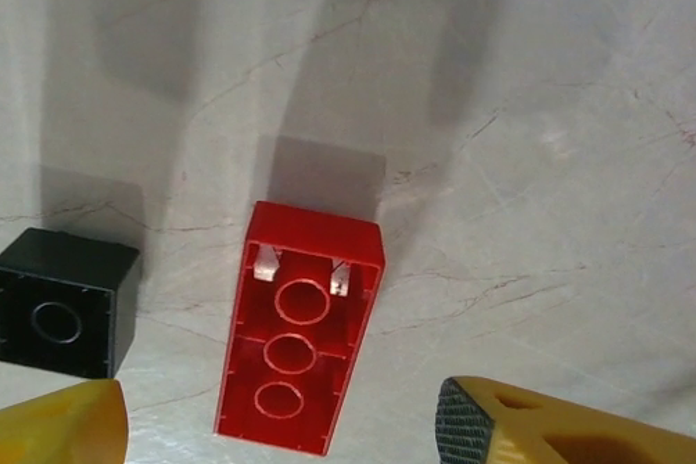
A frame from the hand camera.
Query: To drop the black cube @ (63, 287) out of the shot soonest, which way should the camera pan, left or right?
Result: right
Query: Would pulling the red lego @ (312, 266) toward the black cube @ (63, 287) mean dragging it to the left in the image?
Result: yes
